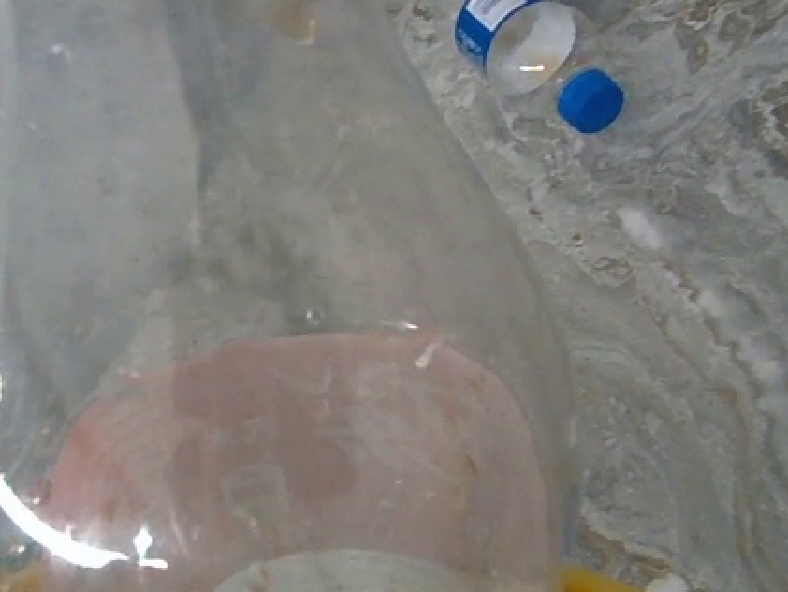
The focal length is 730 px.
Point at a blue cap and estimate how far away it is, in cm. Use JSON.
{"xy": [592, 98], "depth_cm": 38.1}
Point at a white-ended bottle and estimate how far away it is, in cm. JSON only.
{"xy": [525, 38], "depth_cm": 41.7}
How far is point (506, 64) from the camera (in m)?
0.425
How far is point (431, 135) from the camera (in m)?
0.521
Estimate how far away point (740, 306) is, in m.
0.327
